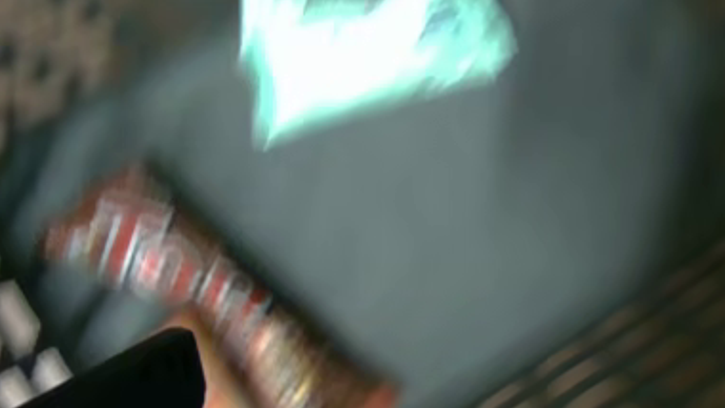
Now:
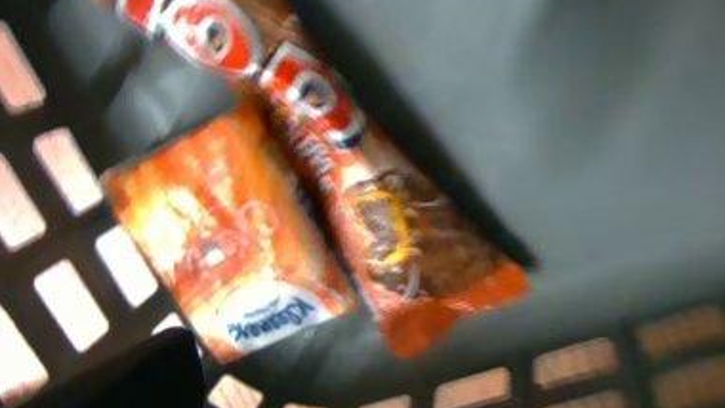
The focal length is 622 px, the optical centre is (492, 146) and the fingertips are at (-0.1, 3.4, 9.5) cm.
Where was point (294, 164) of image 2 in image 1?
[223, 350]
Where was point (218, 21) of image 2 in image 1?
[173, 249]
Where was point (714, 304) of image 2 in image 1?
[515, 382]
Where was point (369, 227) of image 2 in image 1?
[279, 375]
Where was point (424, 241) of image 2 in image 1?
[322, 374]
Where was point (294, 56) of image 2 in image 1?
[224, 265]
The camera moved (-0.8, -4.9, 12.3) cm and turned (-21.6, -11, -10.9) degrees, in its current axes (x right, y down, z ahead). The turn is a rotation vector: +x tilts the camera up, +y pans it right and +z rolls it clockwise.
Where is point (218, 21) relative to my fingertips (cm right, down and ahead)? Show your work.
In image 1: (173, 249)
Lens distortion: small
Without the rotation = (173, 249) rotated by (21.6, 11, 10.9) degrees = (316, -35)
Parallax in x = 316 - 218 = 98 px
Pixels from centre = 316 - 492 = -176 px
Depth = (focal length * move right - pixels from centre * move ahead) / parallax = (622 * (-0.8) - (-176) * 12.3) / 98 = (-497.6 - (-2164.8)) / 98 = 1667.2 / 98 = 17.0 cm
Right of the camera = (x - centre x) * depth / focal length = (218 - 492) * 17.0 / 622 = -7.5 cm
Down from the camera = (y - centre y) * depth / focal length = (21 - 146) * 17.0 / 622 = -3.4 cm
Offset = (right, down, depth) - fingertips = (-7.5, -3.4, 17.0) - (-0.1, 3.4, 9.5) = (-7.4, -6.8, 7.5) cm
Would the fingertips close on that exact spot? no
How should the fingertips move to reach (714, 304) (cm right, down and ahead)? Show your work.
In image 1: (515, 382)
Lens distortion: small
Without the rotation = (515, 382) rotated by (21.6, 11, 10.9) degrees = (610, 151)
Parallax in y = 151 - 304 = -153 px
Pixels from centre = 151 - 146 = 5 px
Depth = (focal length * move down - pixels from centre * move ahead) / parallax = (622 * (-4.9) - 5 * 12.3) / (-153) = (-3047.8 - 61.5) / (-153) = -3109.3 / (-153) = 20.3 cm
Right of the camera = (x - centre x) * depth / focal length = (714 - 492) * 20.3 / 622 = 7.2 cm
Down from the camera = (y - centre y) * depth / focal length = (304 - 146) * 20.3 / 622 = 5.2 cm
Offset = (right, down, depth) - fingertips = (7.2, 5.2, 20.3) - (-0.1, 3.4, 9.5) = (7.3, 1.8, 10.8) cm
Would the fingertips close on that exact spot? no
